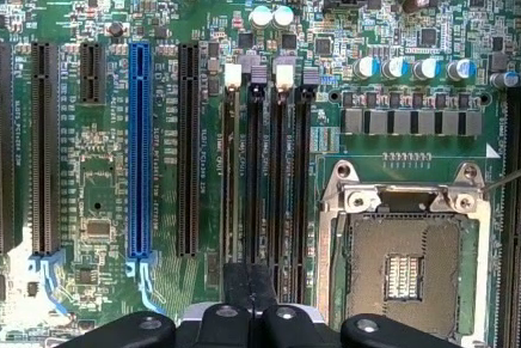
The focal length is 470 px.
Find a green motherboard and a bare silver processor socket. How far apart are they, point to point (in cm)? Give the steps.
Green motherboard: pixel (100, 201), depth ~ 21.0 cm
Bare silver processor socket: pixel (405, 261), depth ~ 20.9 cm
Difference in the image plane ~ 13.9 cm
Depth difference = 21.0 - 20.9 = 0.1 cm
Total distance = sqrt(difference in the image plane**2 + depth difference**2) = sqrt(13.9**2 + 0.1**2) = 13.9 cm
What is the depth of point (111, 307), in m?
0.212
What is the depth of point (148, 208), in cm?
20.3
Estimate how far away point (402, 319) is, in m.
0.210
